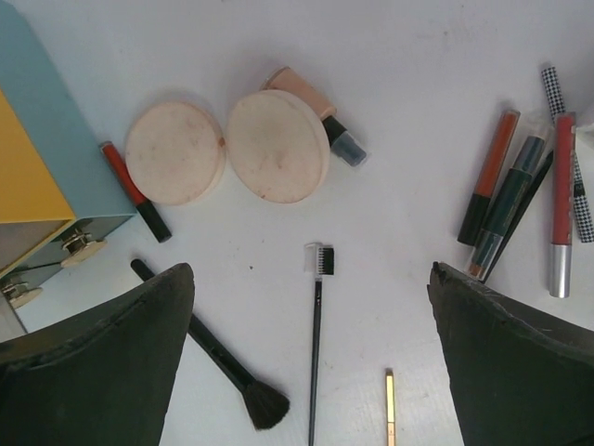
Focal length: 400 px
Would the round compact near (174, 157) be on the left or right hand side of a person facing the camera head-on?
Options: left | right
right
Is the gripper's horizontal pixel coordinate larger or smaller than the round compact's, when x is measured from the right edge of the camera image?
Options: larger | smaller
smaller
